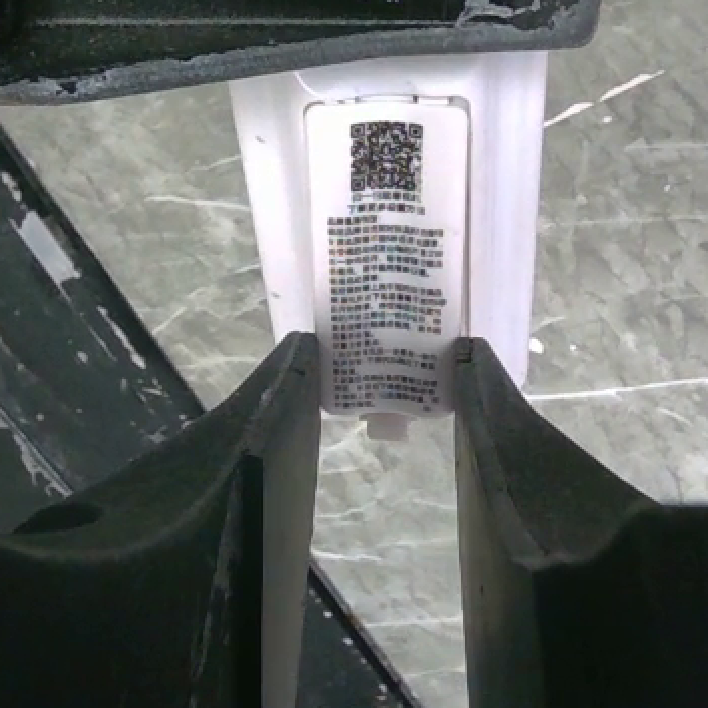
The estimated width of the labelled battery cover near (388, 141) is 2.4 cm.
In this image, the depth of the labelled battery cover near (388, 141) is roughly 12.9 cm.
